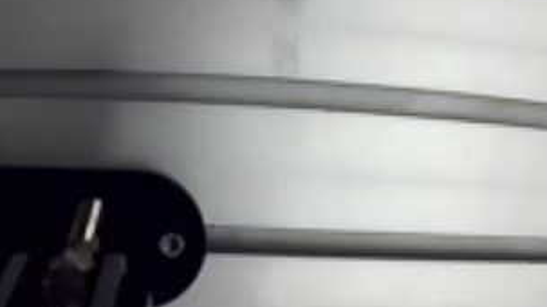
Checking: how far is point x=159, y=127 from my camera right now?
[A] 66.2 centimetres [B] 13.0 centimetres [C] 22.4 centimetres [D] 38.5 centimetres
C

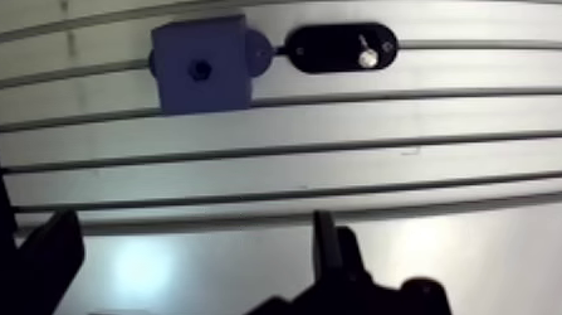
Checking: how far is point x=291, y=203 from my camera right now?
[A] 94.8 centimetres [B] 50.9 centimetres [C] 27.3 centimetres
B

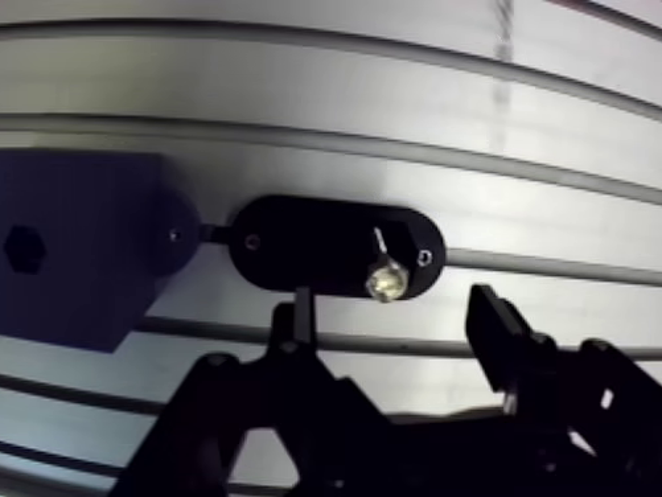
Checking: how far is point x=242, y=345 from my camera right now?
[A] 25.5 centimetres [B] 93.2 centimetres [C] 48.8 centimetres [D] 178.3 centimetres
A

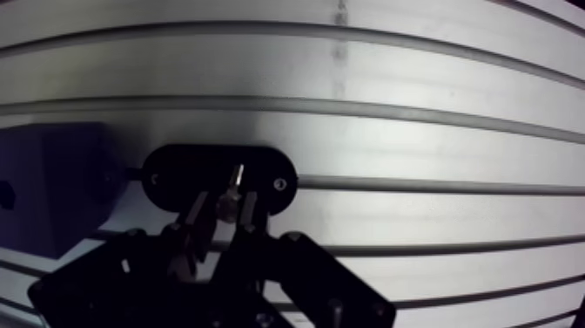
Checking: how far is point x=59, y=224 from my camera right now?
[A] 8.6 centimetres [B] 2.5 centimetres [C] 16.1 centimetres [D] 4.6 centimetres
C

